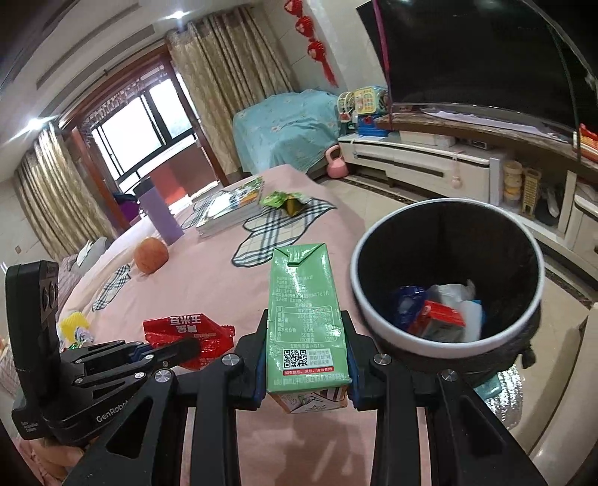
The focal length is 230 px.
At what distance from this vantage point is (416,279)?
0.292 meters

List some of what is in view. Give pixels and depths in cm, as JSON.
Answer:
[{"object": "TV stand", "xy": [429, 161], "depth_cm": 93.3}, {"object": "white-rimmed black bin", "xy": [448, 276], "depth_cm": 28.9}, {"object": "upright green milk carton", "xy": [303, 310], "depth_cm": 9.9}]

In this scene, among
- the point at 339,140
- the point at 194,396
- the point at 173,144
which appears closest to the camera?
the point at 194,396

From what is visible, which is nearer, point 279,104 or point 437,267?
point 437,267

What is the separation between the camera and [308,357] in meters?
0.082

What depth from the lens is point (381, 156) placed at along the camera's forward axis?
124.1 centimetres

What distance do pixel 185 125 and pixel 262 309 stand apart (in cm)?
408.0

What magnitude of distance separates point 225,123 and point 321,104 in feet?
3.710

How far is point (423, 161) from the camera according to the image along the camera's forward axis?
971 mm

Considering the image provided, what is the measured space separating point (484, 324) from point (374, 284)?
15.1 centimetres

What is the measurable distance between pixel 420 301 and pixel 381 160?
1246 millimetres

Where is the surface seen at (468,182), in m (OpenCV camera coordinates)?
(0.728, -0.328, 0.790)

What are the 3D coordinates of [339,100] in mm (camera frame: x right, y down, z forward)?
(258, -1137, 1382)

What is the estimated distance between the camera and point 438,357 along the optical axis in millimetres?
136

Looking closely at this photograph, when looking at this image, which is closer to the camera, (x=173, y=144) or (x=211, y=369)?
(x=211, y=369)

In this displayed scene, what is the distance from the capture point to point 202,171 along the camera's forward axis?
3453 mm

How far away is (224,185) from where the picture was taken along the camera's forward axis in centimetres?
248.8

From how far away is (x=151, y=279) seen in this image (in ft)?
1.471
